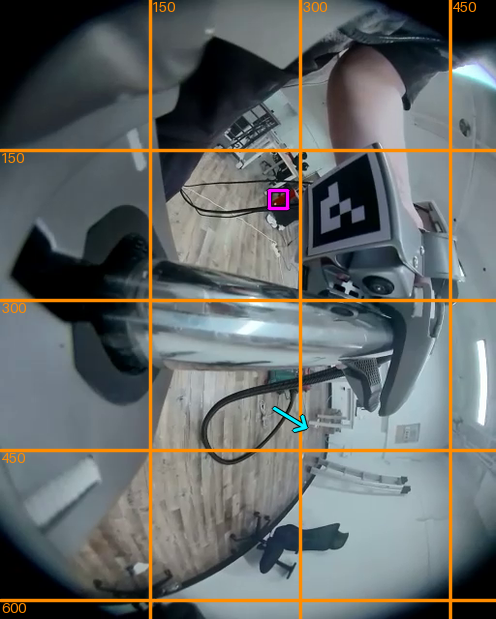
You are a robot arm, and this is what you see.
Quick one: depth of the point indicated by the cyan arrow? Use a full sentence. From the viewpoint of this photo, the point indicated by the cyan arrow is 196 centimetres away.
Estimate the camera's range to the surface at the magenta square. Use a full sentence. The range from the camera to the surface at the magenta square is 266 centimetres.
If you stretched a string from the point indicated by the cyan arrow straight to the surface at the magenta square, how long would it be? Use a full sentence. The distance separating the point indicated by the cyan arrow and the surface at the magenta square is roughly 433 centimetres.
